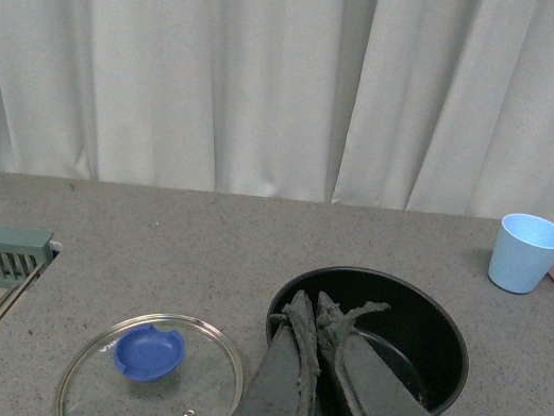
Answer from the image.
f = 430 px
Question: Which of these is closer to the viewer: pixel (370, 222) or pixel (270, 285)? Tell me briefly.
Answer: Closer: pixel (270, 285)

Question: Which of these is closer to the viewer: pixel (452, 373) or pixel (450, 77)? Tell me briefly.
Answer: Closer: pixel (452, 373)

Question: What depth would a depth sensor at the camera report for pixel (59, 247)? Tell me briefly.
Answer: 22.6 inches or so.

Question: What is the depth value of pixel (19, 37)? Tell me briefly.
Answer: 23.9 inches, roughly.

